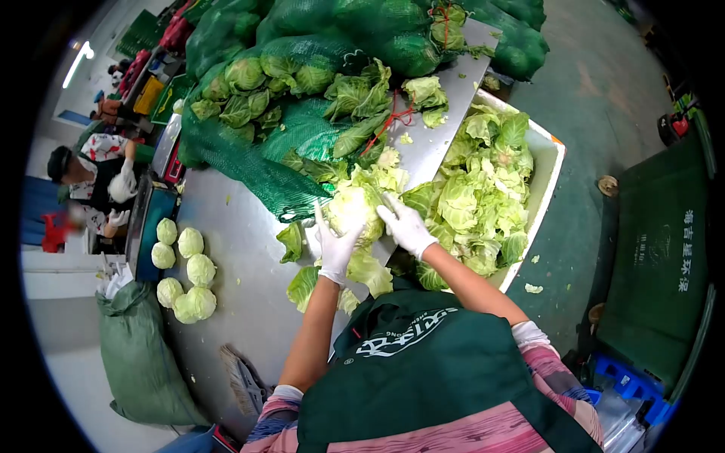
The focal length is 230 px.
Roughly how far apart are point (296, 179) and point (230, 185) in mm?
343

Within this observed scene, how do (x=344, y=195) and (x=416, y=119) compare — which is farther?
(x=416, y=119)

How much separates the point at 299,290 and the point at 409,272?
0.310m

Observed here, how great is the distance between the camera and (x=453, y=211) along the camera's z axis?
613 mm

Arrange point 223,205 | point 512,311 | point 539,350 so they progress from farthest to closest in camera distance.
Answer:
point 223,205 → point 512,311 → point 539,350

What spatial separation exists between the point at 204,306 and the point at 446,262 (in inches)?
30.05

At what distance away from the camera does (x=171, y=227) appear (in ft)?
2.350

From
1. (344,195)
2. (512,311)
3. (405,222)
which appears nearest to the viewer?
(512,311)

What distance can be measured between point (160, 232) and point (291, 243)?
716 mm

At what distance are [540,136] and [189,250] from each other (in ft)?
4.323

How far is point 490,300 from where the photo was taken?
12.59 inches

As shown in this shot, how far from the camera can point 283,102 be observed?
684 mm

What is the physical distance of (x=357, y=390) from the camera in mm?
189

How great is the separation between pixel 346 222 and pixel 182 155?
78.1cm

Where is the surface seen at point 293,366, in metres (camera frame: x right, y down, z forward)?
(-0.130, 0.226, 0.321)

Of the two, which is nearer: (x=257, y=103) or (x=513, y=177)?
(x=257, y=103)

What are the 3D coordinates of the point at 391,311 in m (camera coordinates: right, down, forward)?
(0.039, 0.161, 0.441)

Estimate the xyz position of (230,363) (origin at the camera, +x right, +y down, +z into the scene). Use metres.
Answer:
(-0.516, 0.484, 0.625)

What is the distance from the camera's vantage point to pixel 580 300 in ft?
3.490

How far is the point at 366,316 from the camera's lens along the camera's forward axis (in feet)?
1.431

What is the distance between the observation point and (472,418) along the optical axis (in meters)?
0.136

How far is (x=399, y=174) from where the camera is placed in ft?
1.844
